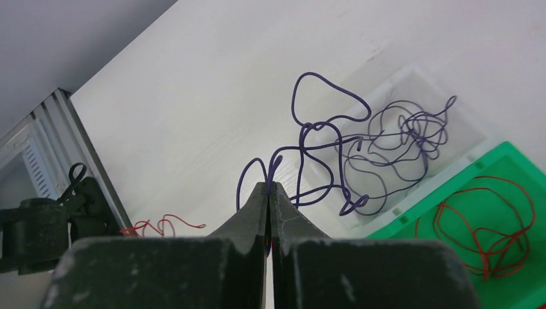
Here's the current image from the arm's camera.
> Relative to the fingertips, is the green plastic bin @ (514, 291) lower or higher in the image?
lower
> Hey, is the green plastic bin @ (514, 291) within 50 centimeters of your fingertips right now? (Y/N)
Y
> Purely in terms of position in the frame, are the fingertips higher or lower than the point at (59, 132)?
lower
